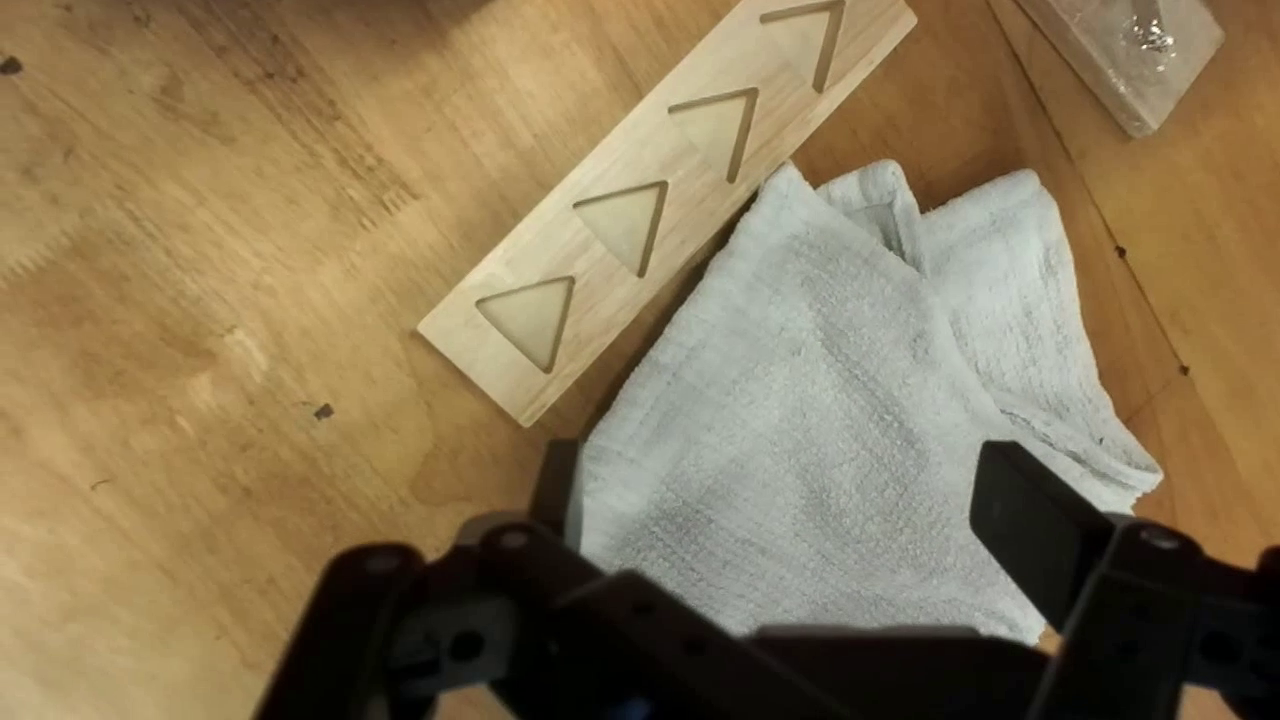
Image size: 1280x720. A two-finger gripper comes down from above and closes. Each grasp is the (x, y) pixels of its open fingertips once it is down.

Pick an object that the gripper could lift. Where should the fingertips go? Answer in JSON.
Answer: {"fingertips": [[1109, 501], [1132, 436]]}

